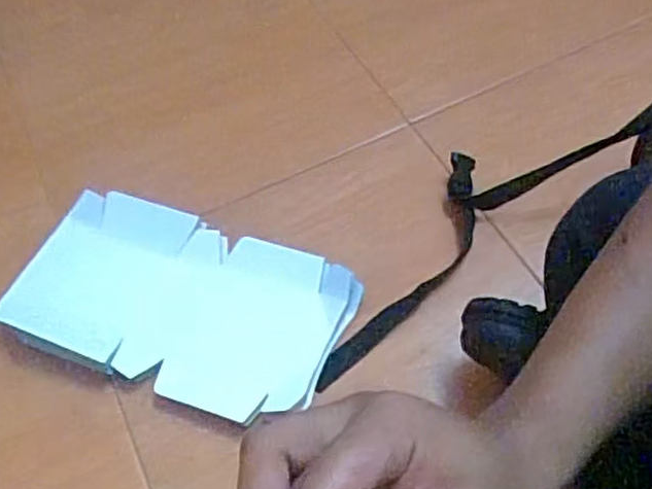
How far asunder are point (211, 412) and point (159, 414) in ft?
0.192

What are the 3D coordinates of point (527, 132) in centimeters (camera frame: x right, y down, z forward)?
(23.5, -13.1, 83.7)

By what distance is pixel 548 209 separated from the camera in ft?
2.342

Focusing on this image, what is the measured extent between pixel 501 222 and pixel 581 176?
0.293 feet

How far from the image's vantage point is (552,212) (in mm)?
714

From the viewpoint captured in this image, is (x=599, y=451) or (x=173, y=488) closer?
(x=599, y=451)

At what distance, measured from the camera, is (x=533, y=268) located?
689 mm

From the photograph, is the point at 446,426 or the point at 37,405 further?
the point at 37,405

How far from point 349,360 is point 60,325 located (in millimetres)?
272

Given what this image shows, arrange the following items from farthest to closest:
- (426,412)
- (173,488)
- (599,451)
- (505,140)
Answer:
(505,140) > (173,488) > (599,451) > (426,412)

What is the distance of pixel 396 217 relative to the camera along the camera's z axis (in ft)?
2.554

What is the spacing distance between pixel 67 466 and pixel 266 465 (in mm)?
499

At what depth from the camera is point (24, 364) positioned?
74.6 centimetres

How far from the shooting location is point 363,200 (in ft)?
2.572

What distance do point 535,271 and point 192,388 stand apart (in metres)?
0.337

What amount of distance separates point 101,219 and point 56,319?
121mm

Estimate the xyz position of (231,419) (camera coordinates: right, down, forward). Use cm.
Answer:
(-8.3, 15.3, 64.2)

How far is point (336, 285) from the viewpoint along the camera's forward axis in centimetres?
70.2

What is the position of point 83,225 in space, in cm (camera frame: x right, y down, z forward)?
(-24.8, -1.9, 76.7)

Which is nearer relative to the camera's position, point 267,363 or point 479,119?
point 267,363

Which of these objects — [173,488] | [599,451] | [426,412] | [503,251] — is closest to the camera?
[426,412]

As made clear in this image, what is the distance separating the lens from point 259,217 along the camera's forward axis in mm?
797

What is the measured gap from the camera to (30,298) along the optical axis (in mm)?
718
